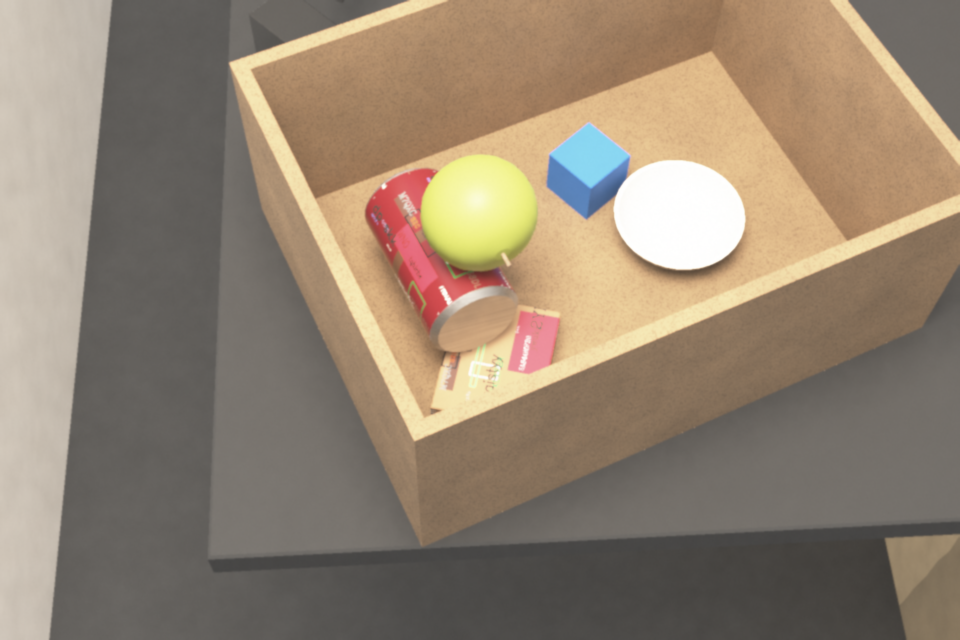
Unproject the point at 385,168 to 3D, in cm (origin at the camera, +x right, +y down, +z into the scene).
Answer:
(-7.3, -11.7, 106.1)

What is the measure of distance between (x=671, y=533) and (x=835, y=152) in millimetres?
307

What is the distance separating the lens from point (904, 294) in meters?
0.932

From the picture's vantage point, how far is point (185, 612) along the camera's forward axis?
172.0 centimetres

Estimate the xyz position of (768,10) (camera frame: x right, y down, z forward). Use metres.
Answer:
(0.214, -0.229, 1.019)

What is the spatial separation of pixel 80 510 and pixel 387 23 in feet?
3.513

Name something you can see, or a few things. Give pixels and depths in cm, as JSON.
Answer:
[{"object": "can", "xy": [430, 280], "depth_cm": 91.8}]

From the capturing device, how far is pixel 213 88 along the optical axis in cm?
213.0

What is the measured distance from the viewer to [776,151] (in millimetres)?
1080

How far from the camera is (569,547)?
93.5 centimetres

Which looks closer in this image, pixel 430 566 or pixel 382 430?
pixel 382 430

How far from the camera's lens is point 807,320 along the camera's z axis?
2.922 ft

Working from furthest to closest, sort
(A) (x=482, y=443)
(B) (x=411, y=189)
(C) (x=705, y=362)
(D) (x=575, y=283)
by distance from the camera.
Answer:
(D) (x=575, y=283) > (B) (x=411, y=189) > (C) (x=705, y=362) > (A) (x=482, y=443)

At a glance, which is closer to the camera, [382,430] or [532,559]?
[382,430]

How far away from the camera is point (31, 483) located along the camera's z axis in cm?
165.6

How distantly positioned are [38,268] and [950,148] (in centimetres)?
120.6

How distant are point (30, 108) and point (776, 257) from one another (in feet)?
3.507

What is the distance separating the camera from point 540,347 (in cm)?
96.2
